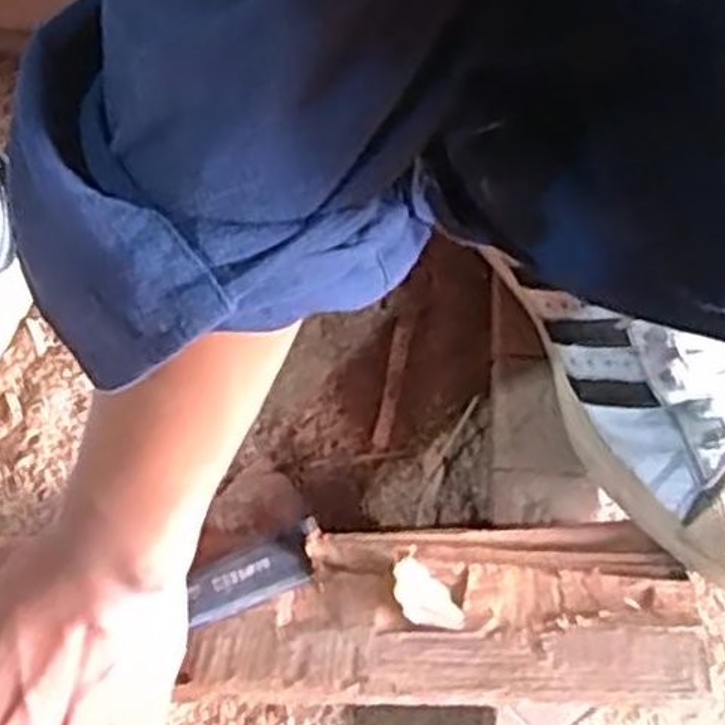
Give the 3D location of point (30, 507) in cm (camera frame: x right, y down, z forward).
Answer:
(-17.3, 7.4, 51.5)

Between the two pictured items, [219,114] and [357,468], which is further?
[357,468]

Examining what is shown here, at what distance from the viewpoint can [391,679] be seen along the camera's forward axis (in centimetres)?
43.4

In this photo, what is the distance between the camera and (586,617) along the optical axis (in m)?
0.43

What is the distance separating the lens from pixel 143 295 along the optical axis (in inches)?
9.28

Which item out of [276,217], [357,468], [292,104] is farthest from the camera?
[357,468]

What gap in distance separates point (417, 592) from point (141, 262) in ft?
0.83

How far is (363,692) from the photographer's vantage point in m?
0.43

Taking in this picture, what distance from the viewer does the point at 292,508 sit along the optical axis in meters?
0.53

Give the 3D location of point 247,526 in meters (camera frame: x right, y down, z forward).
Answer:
(-0.061, 0.085, 0.527)

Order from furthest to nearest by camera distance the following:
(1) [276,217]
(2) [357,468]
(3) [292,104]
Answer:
1. (2) [357,468]
2. (1) [276,217]
3. (3) [292,104]

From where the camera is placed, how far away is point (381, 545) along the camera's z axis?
1.519 feet

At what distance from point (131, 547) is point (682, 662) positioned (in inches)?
8.87

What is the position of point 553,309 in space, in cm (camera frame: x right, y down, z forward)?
(8.6, -2.5, 46.2)

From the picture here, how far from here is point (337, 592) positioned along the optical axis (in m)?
0.45

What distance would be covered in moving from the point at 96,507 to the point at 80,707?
87 millimetres

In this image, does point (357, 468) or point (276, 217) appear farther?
point (357, 468)

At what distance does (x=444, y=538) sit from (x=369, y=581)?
0.04m

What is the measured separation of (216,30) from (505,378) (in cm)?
34.8

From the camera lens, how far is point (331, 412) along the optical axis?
533 mm

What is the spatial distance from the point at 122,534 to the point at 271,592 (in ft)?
0.35

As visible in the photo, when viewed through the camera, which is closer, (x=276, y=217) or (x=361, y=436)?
(x=276, y=217)

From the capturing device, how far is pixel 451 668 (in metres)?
0.43
